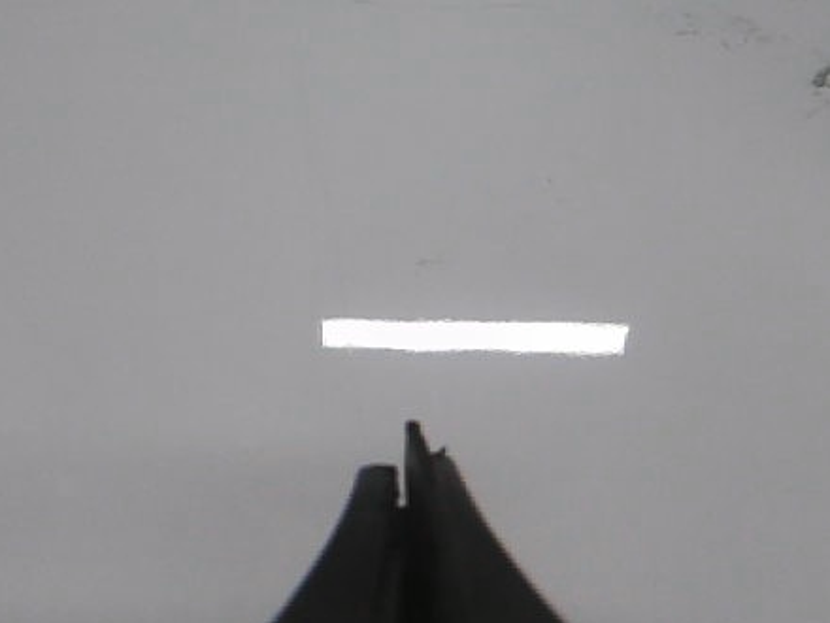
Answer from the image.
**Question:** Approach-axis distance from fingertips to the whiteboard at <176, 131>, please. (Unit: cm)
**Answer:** 24.1 cm

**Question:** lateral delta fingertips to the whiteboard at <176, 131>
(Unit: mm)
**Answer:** 82 mm to the left

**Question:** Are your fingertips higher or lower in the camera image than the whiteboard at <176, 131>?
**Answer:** lower

